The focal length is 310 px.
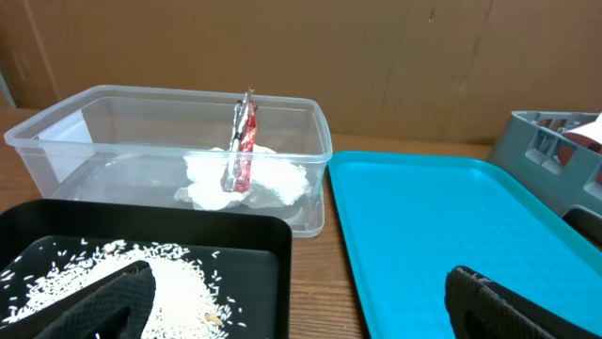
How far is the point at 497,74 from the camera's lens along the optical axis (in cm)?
57.2

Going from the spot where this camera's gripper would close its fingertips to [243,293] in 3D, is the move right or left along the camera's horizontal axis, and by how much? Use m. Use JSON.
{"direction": "left", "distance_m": 0.052}

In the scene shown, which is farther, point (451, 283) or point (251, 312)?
point (251, 312)

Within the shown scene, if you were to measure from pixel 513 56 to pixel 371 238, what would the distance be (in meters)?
0.46

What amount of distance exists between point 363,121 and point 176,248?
17.10 inches

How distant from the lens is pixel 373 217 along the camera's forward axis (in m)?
0.40

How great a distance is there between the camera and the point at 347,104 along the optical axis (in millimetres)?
598

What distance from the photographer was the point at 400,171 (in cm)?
50.4

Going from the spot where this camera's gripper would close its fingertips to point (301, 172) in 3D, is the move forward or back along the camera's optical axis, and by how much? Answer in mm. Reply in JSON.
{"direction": "forward", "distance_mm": 219}

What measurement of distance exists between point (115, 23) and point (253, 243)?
472mm

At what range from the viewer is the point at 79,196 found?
0.32 m

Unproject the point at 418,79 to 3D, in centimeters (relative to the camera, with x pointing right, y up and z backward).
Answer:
(22.0, 17.2, -57.5)

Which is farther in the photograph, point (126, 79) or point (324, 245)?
point (126, 79)

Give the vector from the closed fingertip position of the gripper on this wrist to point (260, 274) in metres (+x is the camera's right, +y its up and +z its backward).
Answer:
(-0.040, -0.067, -0.202)

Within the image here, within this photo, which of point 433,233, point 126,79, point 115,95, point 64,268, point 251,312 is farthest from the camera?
point 126,79

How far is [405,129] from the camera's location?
2.066ft

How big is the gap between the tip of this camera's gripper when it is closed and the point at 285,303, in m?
0.17

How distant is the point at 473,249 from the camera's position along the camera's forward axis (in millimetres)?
357

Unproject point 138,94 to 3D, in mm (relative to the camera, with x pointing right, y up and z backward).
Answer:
(-229, 107, -426)

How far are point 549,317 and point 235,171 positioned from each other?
0.894ft

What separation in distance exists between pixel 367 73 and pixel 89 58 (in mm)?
510

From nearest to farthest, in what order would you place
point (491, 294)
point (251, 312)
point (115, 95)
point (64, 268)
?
1. point (491, 294)
2. point (251, 312)
3. point (64, 268)
4. point (115, 95)

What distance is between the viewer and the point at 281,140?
1.600ft

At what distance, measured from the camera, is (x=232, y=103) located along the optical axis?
1.452 feet

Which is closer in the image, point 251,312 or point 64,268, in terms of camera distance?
point 251,312

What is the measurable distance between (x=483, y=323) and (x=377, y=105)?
0.56 meters

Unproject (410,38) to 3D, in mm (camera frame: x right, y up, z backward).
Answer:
(191, 233, -535)
